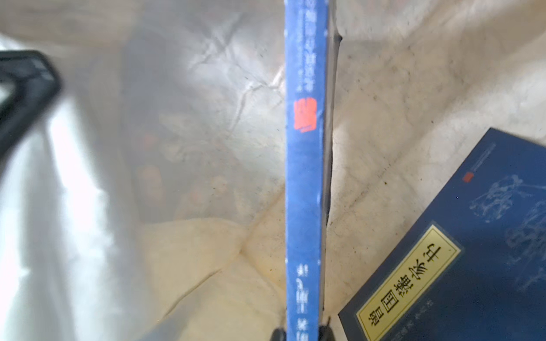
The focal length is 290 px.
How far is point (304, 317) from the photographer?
77mm

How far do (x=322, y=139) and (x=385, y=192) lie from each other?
18.7 centimetres

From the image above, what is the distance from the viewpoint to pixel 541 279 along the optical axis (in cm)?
13.2

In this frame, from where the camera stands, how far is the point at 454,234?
186 mm

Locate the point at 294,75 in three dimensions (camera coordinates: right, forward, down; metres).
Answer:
(0.005, 0.068, -0.020)

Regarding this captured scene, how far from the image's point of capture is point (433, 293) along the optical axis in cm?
18.3

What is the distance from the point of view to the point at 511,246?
0.15m

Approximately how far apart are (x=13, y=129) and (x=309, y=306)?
0.356 ft

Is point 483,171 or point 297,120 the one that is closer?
point 297,120

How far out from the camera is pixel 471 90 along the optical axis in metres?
0.21

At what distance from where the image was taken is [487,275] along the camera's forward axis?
0.16 m

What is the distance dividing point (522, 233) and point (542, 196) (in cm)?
2.2

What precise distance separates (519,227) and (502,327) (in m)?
0.05

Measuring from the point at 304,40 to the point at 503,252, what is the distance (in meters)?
0.17

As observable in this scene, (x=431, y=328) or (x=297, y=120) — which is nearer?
(x=297, y=120)

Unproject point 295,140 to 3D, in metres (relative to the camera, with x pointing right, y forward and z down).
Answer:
(0.006, 0.070, -0.007)

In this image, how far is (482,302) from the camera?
0.507 ft

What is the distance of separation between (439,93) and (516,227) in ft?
0.36

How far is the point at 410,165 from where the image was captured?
8.87 inches

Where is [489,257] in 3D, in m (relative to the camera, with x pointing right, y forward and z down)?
(0.130, 0.161, 0.048)
